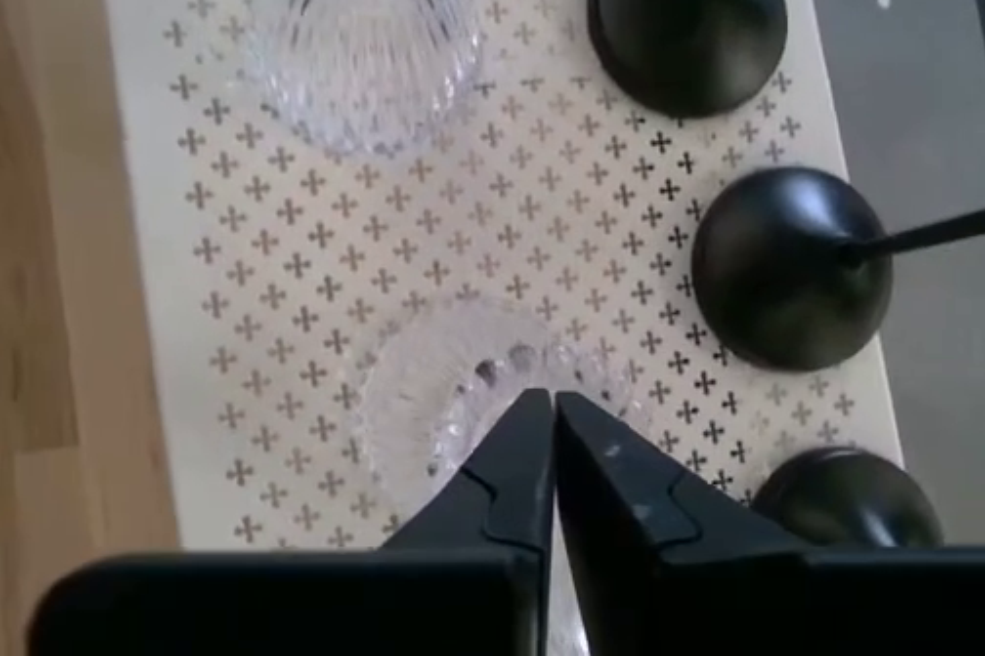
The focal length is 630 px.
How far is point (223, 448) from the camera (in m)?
0.174
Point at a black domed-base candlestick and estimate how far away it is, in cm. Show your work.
Location: (686, 10)
Edges: (591, 35), (786, 35)
Size in pixels = 786 − 591 = 195 px
Actual size ≈ 6.1 cm
Distance from the camera = focal length × actual size / size in pixels = 630 × 6.1 / 195 = 19.7 cm
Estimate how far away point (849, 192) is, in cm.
19.3
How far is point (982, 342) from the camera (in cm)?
137.7
